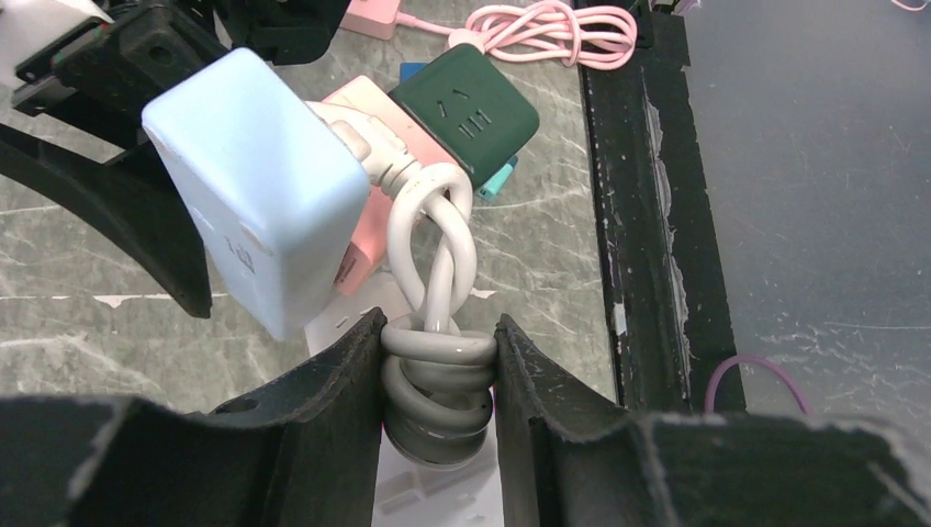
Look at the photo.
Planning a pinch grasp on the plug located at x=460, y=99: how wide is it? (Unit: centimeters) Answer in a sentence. Edge to edge, the plug located at x=460, y=99 spans 5.4 centimeters.
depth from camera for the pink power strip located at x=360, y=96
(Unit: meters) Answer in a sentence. The depth of the pink power strip located at x=360, y=96 is 0.187 meters.
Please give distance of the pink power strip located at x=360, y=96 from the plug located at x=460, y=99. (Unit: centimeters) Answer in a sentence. A string stretched from the pink power strip located at x=360, y=96 to the plug located at x=460, y=99 would measure 4.6 centimeters.
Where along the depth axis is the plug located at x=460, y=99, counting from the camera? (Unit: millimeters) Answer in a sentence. Along the camera's viewing axis, the plug located at x=460, y=99 is 210 millimeters out.
